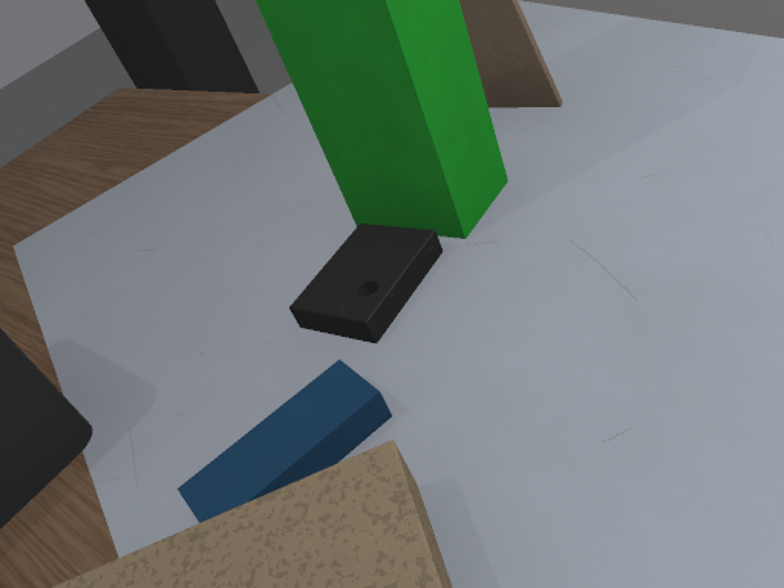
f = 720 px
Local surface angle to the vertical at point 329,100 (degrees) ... 0°
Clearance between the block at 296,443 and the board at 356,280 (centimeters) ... 2.3cm
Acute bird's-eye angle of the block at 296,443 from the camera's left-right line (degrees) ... 38°
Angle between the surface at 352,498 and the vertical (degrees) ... 90°
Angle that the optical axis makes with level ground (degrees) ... 37°
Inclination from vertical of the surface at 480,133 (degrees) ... 0°
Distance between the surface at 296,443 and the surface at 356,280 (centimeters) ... 9.2cm
